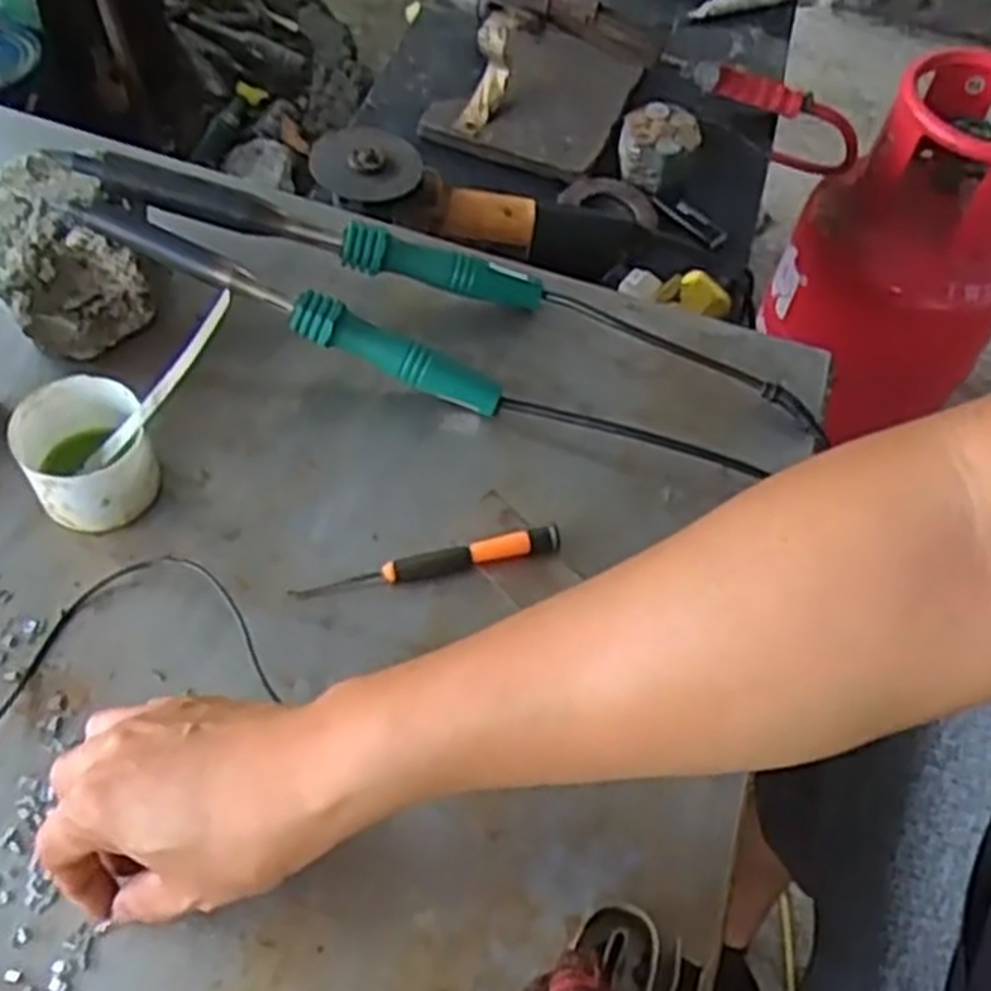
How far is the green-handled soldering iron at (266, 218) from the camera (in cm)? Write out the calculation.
Edges: (56, 152), (542, 302)
True size parallel to the image plane ~ 30.5 cm
Size in the image = sqrt((542 - 56)**2 + (302 - 152)**2) = 509 px
Focal length ~ 1020 px
Distance from the camera = focal length * true size / size in the image = 1020 * 30.5 / 509 = 61.1 cm
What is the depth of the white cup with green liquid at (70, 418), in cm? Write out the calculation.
Edges: (84, 374), (86, 533)
True size parallel to the image plane ~ 8.4 cm
Size in the image = sqrt((86 - 84)**2 + (533 - 374)**2) = 159 px
Distance from the camera = focal length * true size / size in the image = 1020 * 8.4 / 159 = 53.9 cm
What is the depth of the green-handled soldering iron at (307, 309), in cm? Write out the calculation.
Edges: (92, 206), (498, 408)
True size parallel to the image plane ~ 25.8 cm
Size in the image = sqrt((498 - 92)**2 + (408 - 206)**2) = 453 px
Distance from the camera = focal length * true size / size in the image = 1020 * 25.8 / 453 = 58.1 cm
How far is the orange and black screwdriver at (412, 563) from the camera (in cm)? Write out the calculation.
Edges: (289, 594), (559, 536)
True size parallel to the image plane ~ 14.7 cm
Size in the image = sqrt((559 - 289)**2 + (594 - 536)**2) = 276 px
Distance from the camera = focal length * true size / size in the image = 1020 * 14.7 / 276 = 54.3 cm
